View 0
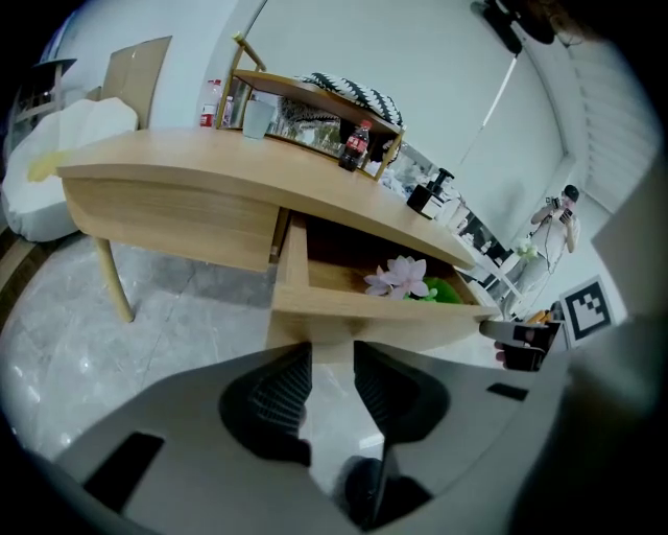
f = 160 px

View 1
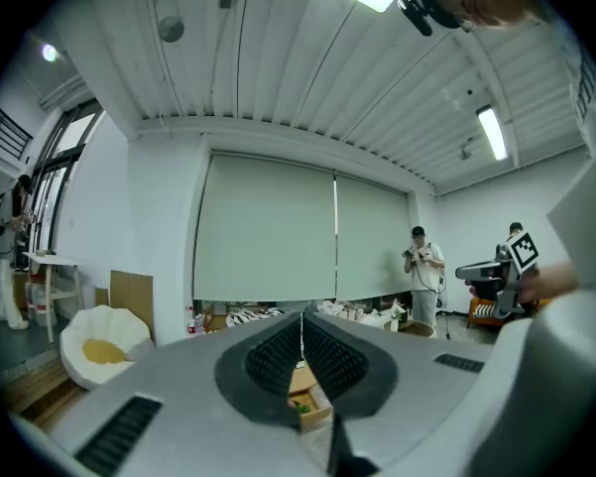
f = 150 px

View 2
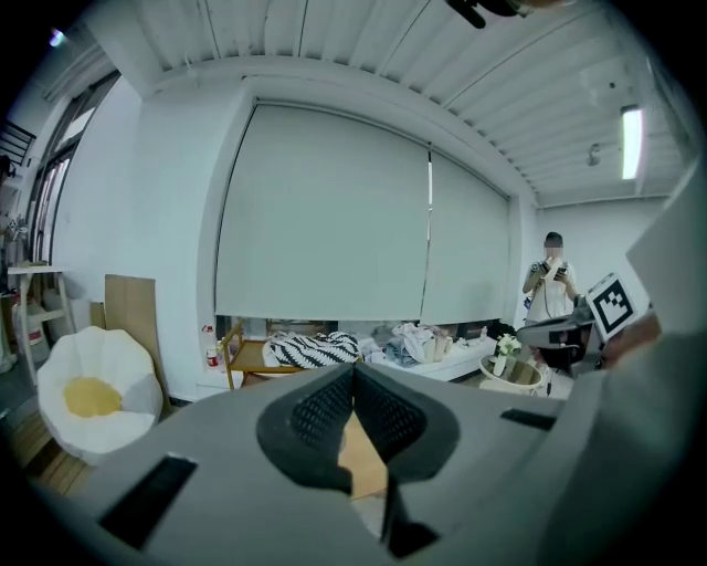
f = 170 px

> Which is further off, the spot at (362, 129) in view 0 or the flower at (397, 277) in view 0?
The spot at (362, 129) in view 0
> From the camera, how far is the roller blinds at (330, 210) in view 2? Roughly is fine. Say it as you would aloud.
One hundred eighteen centimetres
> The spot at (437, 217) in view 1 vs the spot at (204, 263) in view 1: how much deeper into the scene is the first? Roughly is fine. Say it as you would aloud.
One hundred nine centimetres
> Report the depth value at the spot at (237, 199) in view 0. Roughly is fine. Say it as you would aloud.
Fourteen centimetres
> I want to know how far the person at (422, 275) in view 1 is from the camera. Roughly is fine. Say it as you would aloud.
One hundred fifty-seven centimetres
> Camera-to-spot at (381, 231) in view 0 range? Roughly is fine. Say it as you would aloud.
Sixteen centimetres
